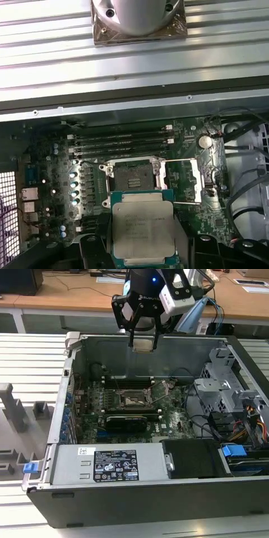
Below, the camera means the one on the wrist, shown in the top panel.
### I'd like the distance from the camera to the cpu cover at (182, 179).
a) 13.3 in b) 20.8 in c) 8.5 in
a

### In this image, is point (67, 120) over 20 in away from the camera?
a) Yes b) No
b

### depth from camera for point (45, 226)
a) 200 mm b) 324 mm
b

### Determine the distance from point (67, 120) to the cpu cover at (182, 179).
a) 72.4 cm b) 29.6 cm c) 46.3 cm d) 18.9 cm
d

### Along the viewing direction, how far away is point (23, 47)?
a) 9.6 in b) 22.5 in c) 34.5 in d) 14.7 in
d

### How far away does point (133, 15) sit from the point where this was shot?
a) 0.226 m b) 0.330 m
b

